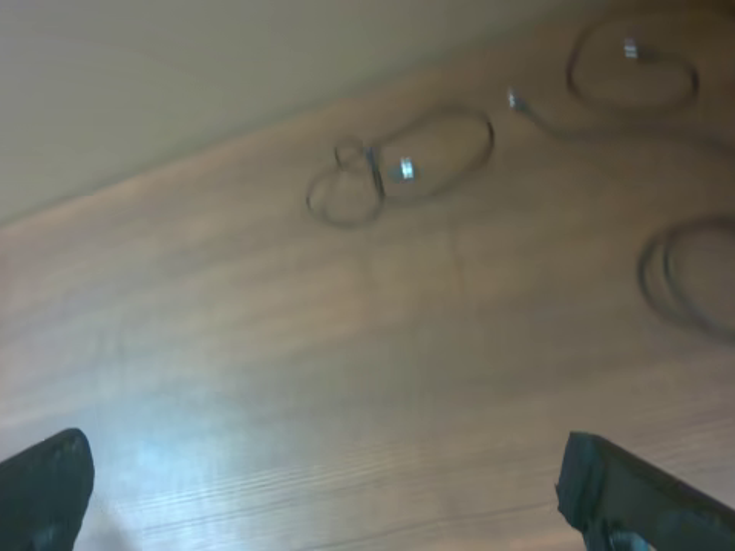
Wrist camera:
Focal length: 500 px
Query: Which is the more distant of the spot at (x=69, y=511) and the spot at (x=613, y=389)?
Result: the spot at (x=613, y=389)
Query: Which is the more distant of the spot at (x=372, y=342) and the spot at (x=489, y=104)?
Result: the spot at (x=489, y=104)
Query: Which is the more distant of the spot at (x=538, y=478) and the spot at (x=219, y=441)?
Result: the spot at (x=219, y=441)
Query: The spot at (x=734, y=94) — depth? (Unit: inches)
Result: 23.2 inches
